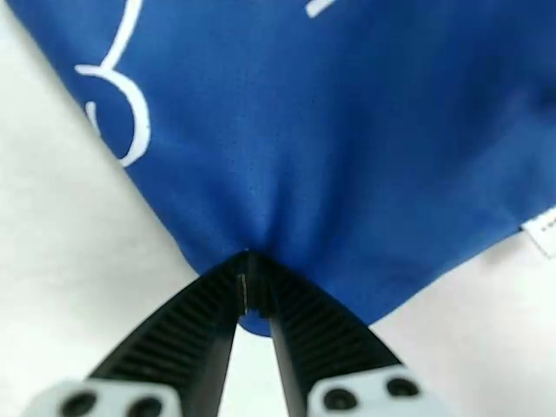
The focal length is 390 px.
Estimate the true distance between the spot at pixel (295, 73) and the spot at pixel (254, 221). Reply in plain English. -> The estimated distance from the spot at pixel (254, 221) to the spot at pixel (295, 73) is 4.8 centimetres.
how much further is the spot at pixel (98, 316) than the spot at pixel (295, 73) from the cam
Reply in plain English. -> The extra depth of the spot at pixel (98, 316) over the spot at pixel (295, 73) is 3.3 centimetres.
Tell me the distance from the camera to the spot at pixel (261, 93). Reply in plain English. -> The depth of the spot at pixel (261, 93) is 11.6 centimetres.
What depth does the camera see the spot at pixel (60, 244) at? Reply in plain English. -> Looking through the camera, the spot at pixel (60, 244) is about 13.7 centimetres away.
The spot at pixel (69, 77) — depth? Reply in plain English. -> The camera sees the spot at pixel (69, 77) at a depth of 11.6 centimetres.
